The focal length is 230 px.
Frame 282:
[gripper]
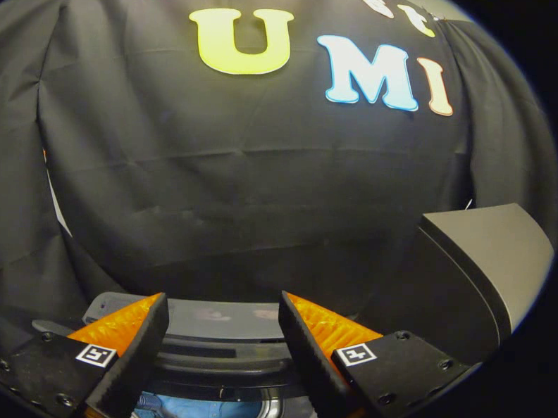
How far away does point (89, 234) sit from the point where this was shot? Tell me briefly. The camera is 20.5 inches from point (89, 234).
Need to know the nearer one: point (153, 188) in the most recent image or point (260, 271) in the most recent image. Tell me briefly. That's point (153, 188) in the most recent image.
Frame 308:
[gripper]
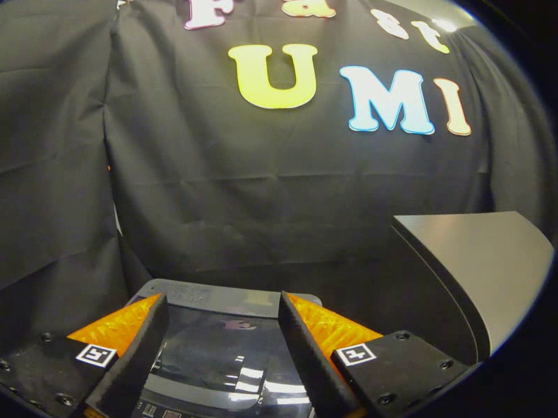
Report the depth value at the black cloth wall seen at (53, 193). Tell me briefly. Roughly 16.1 inches.
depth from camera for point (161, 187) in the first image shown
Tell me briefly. Estimated at 23.3 inches.
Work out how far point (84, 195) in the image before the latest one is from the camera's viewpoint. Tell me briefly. Close to 18.5 inches.
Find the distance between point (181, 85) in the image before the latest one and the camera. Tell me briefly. 19.7 inches from the camera.
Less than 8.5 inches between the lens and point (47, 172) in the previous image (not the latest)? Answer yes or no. No
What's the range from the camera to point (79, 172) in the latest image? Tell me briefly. 19.6 inches, roughly.
